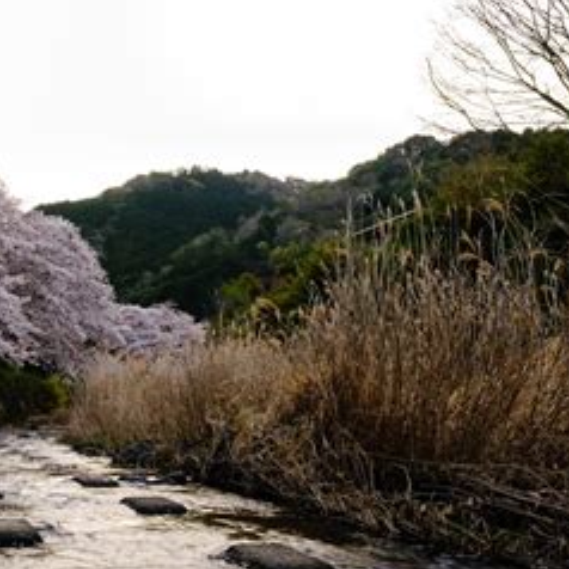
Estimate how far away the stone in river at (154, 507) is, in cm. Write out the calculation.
Opposite edges: (124, 505), (184, 505)
Real span ≈ 31.4 cm
Span in pixels = 184 − 124 = 60 px
Focal length ≈ 790 px
Distance from the camera = focal length × real span ÷ span in pixels = 790 × 31.4 ÷ 60 = 413.4 cm
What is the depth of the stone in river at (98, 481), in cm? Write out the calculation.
Opposite edges: (72, 479), (119, 482)
Real span ≈ 31.5 cm
Span in pixels = √((119 − 72)² + (482 − 479)²) = 47 px
Distance from the camera = focal length × real span ÷ span in pixels = 790 × 31.5 ÷ 47 = 529.5 cm
